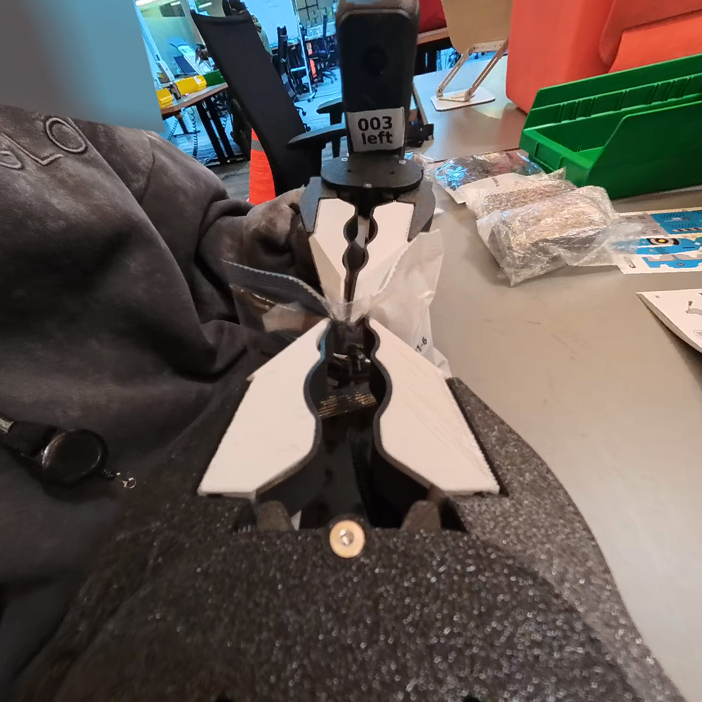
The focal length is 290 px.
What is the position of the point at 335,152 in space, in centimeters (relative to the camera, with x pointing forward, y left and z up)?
(113.2, 6.1, 76.4)

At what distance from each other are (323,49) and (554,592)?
706.7 cm

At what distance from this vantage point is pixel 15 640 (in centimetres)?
14.9

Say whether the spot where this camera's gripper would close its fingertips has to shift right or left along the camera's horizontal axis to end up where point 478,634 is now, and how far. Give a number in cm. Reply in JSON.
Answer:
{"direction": "right", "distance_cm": 1.9}

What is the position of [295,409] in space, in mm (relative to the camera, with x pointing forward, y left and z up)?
(83, 16, -17)

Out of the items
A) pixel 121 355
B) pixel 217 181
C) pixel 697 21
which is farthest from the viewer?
pixel 697 21

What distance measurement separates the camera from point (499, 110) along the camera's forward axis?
31.31 inches

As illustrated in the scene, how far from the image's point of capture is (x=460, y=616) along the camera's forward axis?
43mm

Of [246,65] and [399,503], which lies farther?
[246,65]

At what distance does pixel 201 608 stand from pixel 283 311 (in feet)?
0.426

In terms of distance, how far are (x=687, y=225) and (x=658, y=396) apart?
0.274 m

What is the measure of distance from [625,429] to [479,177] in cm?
44.2

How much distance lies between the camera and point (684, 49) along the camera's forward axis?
45.1cm

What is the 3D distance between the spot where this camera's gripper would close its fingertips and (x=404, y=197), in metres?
0.106

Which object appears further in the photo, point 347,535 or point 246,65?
point 246,65

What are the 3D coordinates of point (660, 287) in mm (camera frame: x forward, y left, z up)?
(291, -305, 63)

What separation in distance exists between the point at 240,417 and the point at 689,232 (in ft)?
1.685

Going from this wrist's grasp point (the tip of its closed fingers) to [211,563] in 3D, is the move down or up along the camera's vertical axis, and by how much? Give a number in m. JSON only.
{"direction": "down", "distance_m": 0.050}

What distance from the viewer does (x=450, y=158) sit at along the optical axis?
0.620 metres

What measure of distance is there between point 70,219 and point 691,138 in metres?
0.623

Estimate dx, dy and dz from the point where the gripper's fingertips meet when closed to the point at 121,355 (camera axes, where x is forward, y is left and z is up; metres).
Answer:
(0.068, 0.171, -0.019)

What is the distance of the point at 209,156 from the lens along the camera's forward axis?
3.770 meters

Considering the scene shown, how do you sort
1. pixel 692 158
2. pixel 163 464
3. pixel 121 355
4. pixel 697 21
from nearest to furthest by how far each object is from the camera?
1. pixel 163 464
2. pixel 121 355
3. pixel 692 158
4. pixel 697 21

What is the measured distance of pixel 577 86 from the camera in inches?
18.11

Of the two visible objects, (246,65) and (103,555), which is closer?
(103,555)

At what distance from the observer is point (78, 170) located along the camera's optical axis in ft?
0.663

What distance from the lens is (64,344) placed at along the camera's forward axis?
19.0 centimetres
